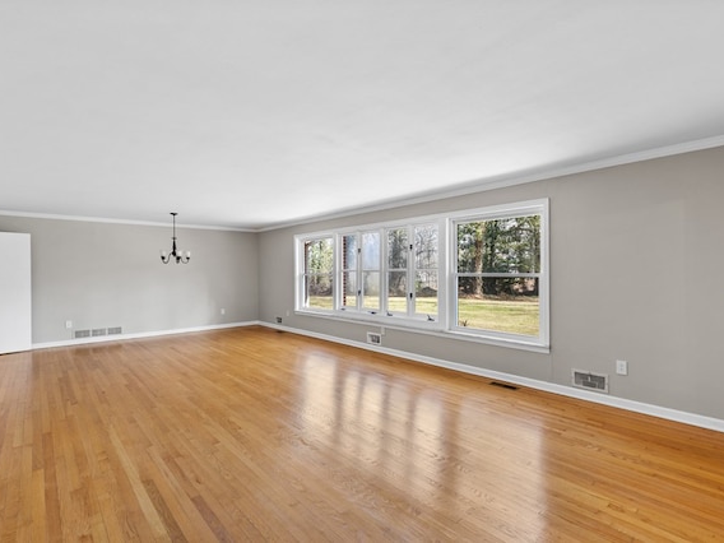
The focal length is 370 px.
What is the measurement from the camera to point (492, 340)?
15.0 feet

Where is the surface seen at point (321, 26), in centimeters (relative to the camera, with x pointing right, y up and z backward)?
(-18, 109, -164)

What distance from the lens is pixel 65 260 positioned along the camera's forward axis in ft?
23.1

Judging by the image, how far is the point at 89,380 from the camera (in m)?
4.75

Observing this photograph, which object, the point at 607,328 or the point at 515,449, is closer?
the point at 515,449

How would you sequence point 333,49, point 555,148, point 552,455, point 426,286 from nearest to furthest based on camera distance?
point 333,49 < point 552,455 < point 555,148 < point 426,286

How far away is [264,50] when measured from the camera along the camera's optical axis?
183cm

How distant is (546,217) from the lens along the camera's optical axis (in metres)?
4.14

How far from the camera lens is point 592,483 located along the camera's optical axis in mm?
2303

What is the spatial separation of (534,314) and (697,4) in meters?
3.34

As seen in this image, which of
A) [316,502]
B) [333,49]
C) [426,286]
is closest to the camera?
[333,49]

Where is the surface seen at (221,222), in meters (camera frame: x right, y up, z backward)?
(-3.04, 1.07, -8.10)

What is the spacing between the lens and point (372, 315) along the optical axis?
20.8 feet

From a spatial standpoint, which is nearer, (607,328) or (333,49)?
(333,49)

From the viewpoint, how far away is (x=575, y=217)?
389cm

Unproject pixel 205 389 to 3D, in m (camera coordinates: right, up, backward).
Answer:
(-1.80, -1.36, -4.34)

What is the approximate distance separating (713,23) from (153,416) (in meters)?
4.72

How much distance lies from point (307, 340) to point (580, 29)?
641cm

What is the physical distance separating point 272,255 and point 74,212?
374cm

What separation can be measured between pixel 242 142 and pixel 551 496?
339 cm

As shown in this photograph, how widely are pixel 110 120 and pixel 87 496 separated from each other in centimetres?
248

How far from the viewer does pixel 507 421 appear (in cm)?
329

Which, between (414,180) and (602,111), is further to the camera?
(414,180)
